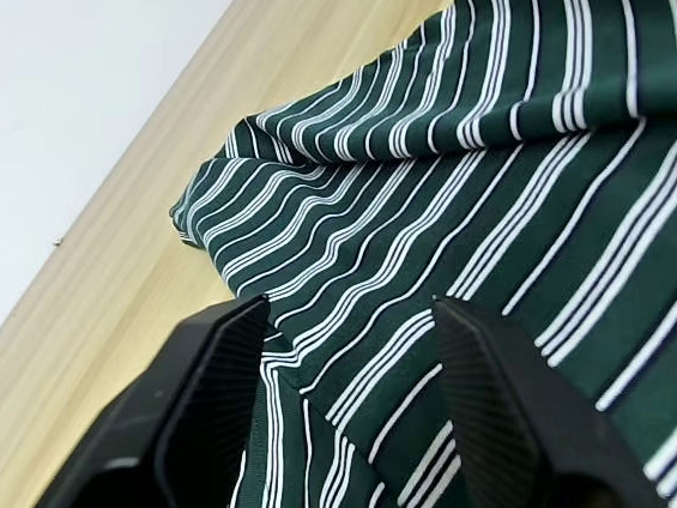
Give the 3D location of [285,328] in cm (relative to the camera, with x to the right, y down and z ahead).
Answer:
(-2.6, 3.7, 17.7)

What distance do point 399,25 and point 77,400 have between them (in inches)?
15.14

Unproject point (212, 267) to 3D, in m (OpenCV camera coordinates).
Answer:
(-0.096, 0.011, 0.275)

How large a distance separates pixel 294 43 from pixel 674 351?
432 mm

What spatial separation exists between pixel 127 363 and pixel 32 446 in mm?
115

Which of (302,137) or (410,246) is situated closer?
(410,246)

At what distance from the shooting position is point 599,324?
107 mm

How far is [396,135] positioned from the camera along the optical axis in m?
0.19

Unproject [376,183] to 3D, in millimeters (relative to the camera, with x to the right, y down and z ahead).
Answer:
(21, -38, 200)

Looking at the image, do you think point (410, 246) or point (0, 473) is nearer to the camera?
point (410, 246)

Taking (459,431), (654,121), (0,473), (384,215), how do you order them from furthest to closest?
(0,473)
(384,215)
(654,121)
(459,431)

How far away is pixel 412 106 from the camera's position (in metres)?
0.21

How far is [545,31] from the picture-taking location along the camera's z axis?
17.0 cm

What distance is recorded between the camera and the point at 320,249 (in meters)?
0.20

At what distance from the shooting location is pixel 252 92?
1.361ft

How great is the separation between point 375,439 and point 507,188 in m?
0.11

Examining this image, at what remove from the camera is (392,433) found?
12.1cm

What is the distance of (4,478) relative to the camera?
0.28 metres

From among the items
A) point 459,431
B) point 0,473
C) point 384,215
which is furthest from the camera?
point 0,473

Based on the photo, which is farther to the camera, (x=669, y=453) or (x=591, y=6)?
(x=591, y=6)

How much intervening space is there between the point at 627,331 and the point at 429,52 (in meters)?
0.20

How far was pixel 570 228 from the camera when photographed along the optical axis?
12.5 centimetres

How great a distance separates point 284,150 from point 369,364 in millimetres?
180
